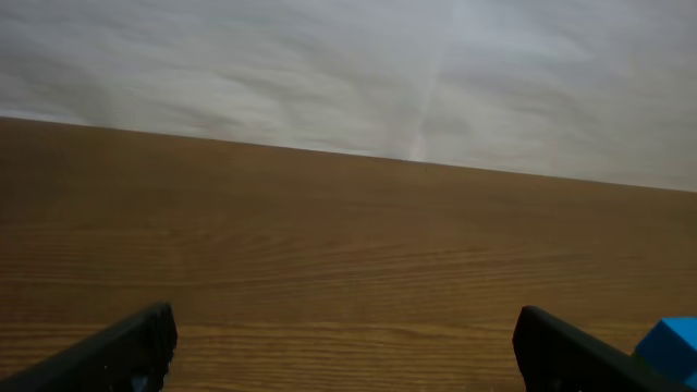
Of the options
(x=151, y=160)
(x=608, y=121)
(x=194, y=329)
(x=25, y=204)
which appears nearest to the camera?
(x=194, y=329)

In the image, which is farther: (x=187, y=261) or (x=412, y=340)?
(x=187, y=261)

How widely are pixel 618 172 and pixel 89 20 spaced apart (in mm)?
1006

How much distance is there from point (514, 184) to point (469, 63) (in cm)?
24.1

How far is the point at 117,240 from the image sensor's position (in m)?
0.36

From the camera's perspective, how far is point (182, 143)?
0.57 m

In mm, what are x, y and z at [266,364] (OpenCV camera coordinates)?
(-58, 130, 272)

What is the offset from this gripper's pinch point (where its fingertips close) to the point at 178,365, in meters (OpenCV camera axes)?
(-0.121, 0.089, 0.163)

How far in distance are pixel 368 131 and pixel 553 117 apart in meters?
0.36

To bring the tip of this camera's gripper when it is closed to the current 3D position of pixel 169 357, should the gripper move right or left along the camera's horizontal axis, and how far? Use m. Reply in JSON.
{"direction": "left", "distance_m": 0.048}

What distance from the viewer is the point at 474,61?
1.939 feet

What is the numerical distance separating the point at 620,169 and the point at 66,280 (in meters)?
0.96

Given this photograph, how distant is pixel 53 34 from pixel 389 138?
1.747 ft

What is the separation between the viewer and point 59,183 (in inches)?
16.60

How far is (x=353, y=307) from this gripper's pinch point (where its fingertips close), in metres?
0.25

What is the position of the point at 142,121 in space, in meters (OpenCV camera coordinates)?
(-0.325, -0.123, 0.574)

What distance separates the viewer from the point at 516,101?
2.096 feet

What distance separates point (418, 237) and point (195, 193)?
29.3cm

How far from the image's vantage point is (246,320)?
0.30 metres

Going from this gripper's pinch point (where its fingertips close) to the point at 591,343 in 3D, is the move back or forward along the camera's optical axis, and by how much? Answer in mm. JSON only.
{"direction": "back", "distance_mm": 23}

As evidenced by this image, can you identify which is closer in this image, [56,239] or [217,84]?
[56,239]

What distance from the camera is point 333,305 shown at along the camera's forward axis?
0.34m

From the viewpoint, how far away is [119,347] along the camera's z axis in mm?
76

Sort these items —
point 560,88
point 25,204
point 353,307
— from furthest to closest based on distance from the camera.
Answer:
point 560,88 > point 25,204 > point 353,307

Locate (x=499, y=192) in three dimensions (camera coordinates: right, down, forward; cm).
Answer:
(28.1, -0.8, 62.3)

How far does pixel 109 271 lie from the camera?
0.32 m

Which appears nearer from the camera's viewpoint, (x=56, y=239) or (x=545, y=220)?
(x=56, y=239)
